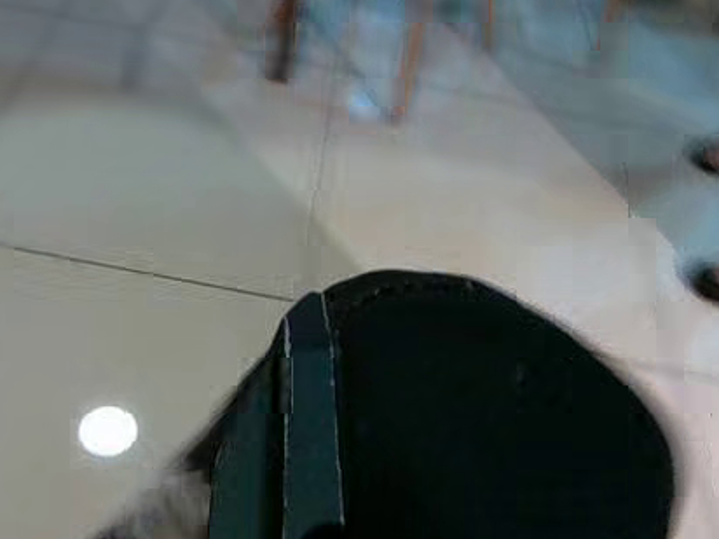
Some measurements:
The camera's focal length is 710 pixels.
Pick the nearer of the spot at x=718, y=272 and the black cloth at x=486, y=443. It looks like the black cloth at x=486, y=443 is nearer.
Pick the nearer of the spot at x=346, y=327 and the spot at x=308, y=182. It looks like the spot at x=346, y=327 is nearer.
Pick the nearer of the spot at x=116, y=423 and the spot at x=695, y=328. It looks like the spot at x=116, y=423 is nearer.
Pick the nearer of the spot at x=294, y=536 and the spot at x=61, y=353. It looks like the spot at x=294, y=536 is nearer.
Can you measure the black cloth at x=486, y=443 to the spot at x=695, y=328 in cm? It comes to 113.2 cm.
What's the straight distance from the spot at x=294, y=536 over to the spot at x=61, y=353 in cm? Just about 89.3 cm.
Kindly provide the distance between the spot at x=116, y=423 and the spot at x=718, y=272. Report lengths in cm. Just about 92.7 cm.
